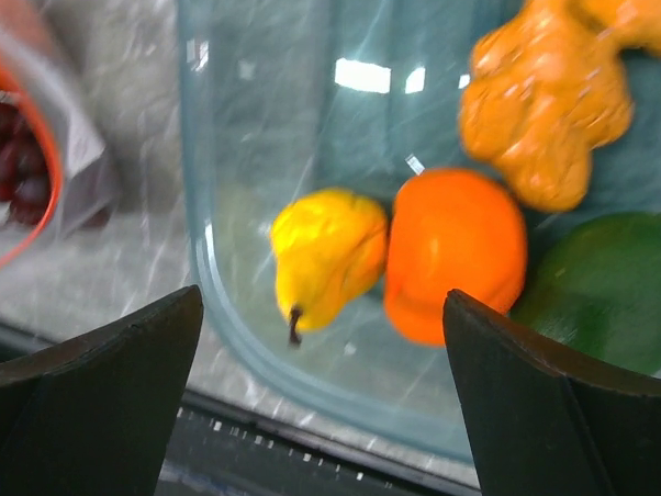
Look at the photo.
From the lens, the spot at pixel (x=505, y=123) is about 19 cm away.
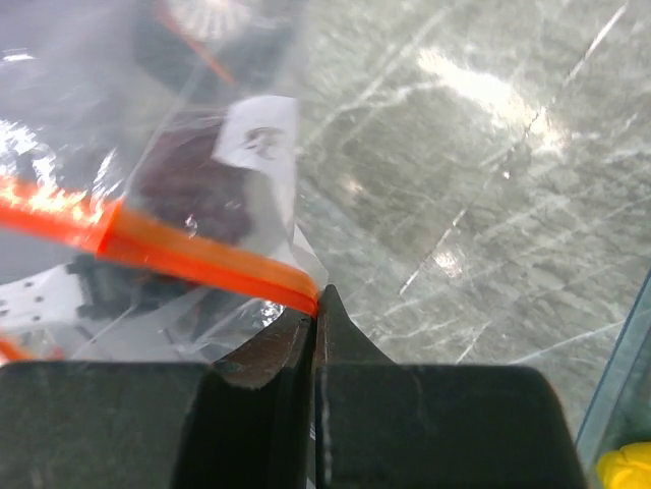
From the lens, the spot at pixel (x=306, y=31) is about 42 cm away.
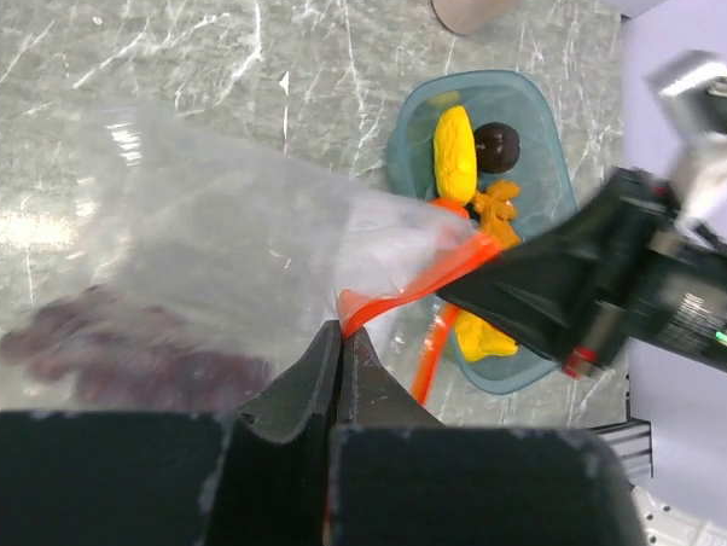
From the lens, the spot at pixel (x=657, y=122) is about 79 cm away.
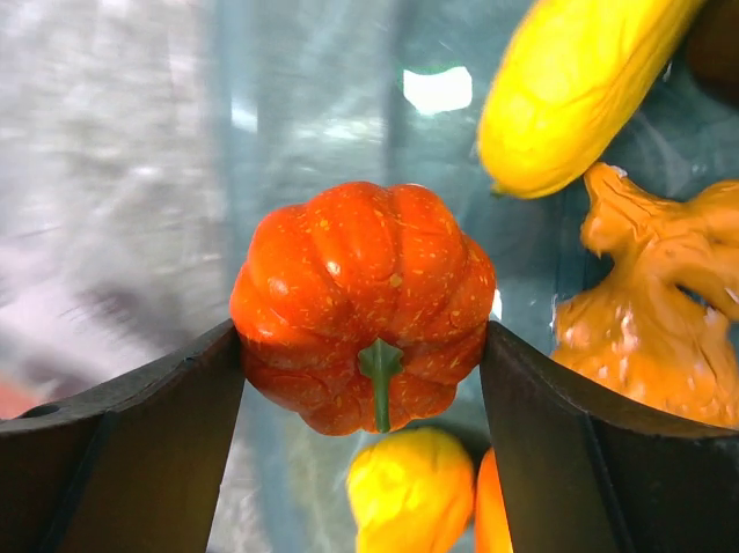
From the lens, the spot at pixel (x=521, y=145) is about 15 cm away.
